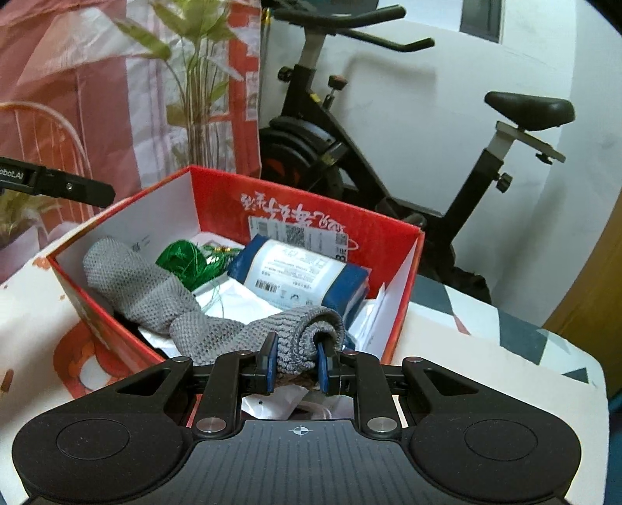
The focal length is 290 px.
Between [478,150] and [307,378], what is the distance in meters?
0.986

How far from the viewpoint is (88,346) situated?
0.261 metres

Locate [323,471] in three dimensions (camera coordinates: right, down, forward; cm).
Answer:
(0.5, 3.9, 4.7)

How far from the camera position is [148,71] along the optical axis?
0.426 m

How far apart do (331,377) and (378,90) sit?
1.053 m

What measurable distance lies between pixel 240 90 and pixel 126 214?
21.83 inches

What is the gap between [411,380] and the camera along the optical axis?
0.086 meters

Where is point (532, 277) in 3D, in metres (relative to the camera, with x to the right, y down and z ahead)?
(0.662, 0.019, 0.627)

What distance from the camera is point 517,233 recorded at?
840 millimetres

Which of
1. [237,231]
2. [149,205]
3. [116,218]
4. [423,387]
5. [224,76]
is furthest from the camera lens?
[224,76]

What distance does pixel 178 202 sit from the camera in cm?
35.3

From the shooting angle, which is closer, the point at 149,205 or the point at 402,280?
the point at 402,280

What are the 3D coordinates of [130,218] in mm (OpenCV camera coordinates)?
(-194, -60, 290)

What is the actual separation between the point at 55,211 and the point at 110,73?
0.916ft

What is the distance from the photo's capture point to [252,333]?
0.491 ft

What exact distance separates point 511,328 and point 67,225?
2.597ft

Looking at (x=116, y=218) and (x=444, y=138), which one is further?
(x=444, y=138)

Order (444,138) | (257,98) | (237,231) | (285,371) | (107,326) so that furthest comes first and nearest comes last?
(444,138) → (257,98) → (237,231) → (107,326) → (285,371)

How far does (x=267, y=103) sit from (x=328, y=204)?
2.480 ft

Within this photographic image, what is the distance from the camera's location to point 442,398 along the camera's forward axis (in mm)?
68

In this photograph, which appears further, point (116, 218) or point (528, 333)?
point (528, 333)

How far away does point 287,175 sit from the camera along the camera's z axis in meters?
0.923

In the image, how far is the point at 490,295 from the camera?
1.018 metres
